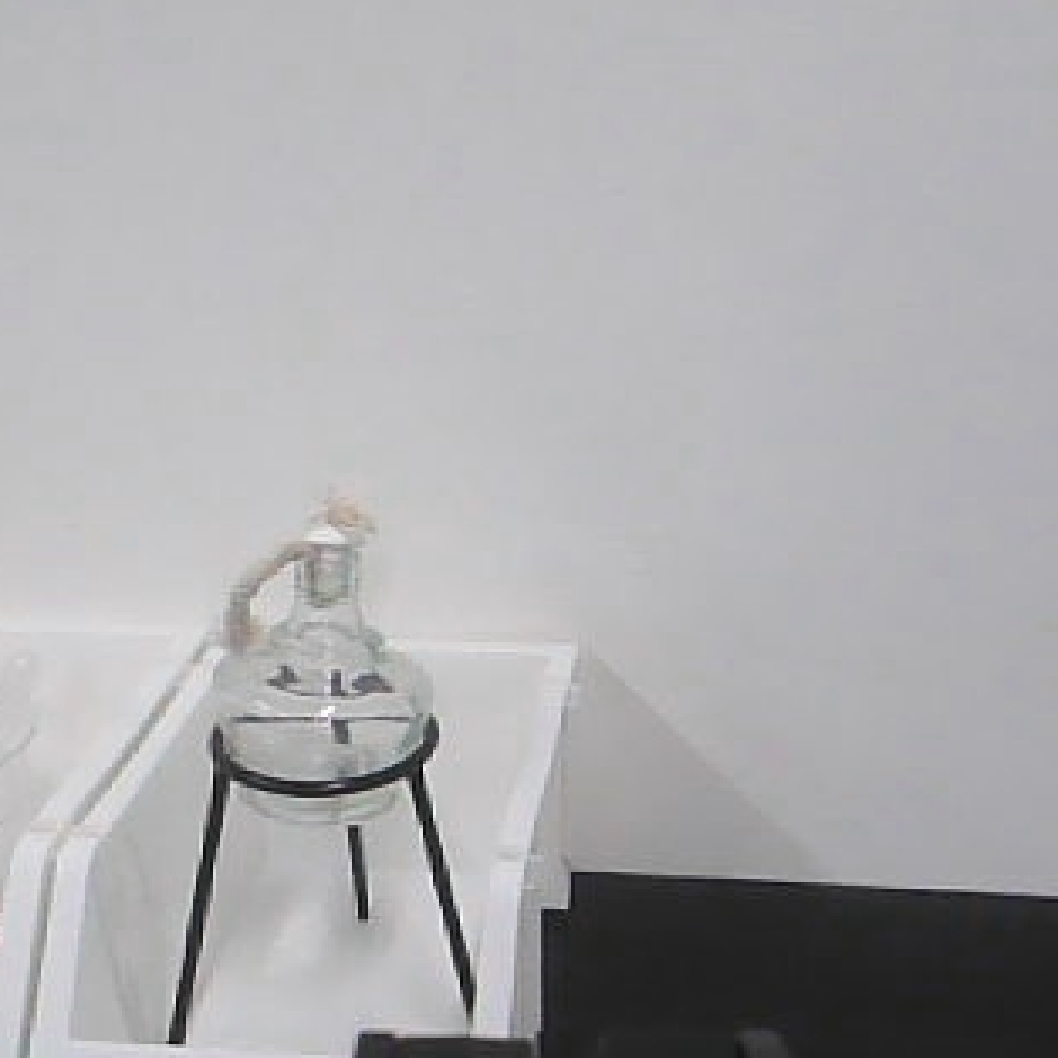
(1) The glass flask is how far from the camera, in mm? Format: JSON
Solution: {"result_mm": 577}
